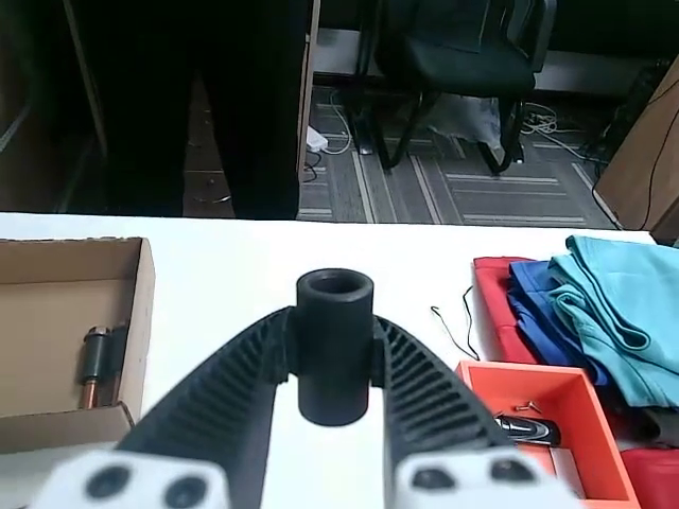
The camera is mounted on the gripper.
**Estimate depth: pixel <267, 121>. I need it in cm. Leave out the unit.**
98.2

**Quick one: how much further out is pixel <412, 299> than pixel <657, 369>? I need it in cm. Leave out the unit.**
10.0

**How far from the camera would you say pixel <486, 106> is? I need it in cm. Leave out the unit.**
229.3

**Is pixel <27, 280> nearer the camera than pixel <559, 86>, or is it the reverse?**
pixel <27, 280>

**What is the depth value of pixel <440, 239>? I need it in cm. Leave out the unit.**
53.5

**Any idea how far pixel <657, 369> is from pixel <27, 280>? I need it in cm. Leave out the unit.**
52.3

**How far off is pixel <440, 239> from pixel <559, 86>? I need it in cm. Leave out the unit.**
226.2

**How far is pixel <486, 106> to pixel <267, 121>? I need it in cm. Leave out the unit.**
160.9

